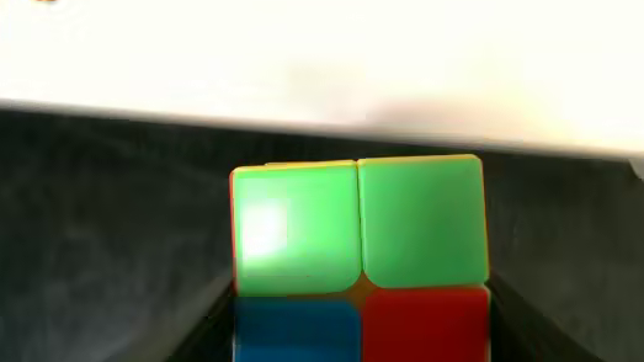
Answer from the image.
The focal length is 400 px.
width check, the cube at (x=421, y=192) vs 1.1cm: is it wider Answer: yes
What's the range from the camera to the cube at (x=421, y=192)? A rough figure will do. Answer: ~8cm
